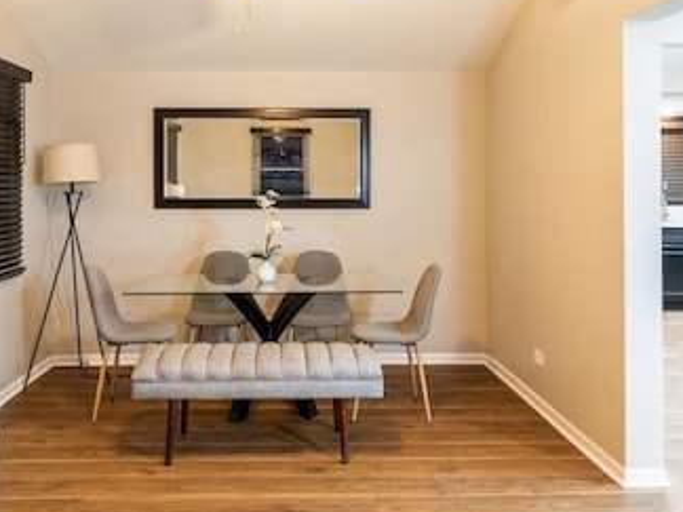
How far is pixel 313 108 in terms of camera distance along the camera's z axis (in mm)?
4334

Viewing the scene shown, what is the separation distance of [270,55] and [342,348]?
87.6 inches

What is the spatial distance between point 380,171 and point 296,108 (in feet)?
2.66

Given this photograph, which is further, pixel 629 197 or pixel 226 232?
pixel 226 232

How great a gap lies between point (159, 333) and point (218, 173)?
136cm

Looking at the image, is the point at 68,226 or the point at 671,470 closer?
the point at 671,470

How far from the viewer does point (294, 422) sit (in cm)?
346

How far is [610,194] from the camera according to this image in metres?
2.79

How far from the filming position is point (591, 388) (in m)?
3.09

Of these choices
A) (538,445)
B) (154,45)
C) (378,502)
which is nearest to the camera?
(378,502)

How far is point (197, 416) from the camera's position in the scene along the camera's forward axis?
3.52 m

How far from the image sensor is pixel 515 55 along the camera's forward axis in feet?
12.5

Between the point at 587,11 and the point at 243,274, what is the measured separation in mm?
2679

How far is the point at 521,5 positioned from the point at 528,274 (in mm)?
1721

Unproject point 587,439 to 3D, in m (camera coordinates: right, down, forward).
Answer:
(1.22, 0.89, 3.15)

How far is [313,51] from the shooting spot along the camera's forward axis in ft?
13.3

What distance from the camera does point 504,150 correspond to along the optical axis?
4.09 m

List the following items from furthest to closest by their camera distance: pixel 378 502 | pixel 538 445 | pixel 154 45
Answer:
pixel 154 45, pixel 538 445, pixel 378 502

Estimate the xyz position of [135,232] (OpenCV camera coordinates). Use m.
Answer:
(-1.59, -0.19, 4.35)

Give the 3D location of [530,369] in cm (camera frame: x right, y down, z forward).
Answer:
(116, 68, 384)

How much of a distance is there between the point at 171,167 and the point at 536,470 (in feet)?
10.2

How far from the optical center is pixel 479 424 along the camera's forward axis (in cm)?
349

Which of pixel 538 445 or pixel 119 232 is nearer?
pixel 538 445
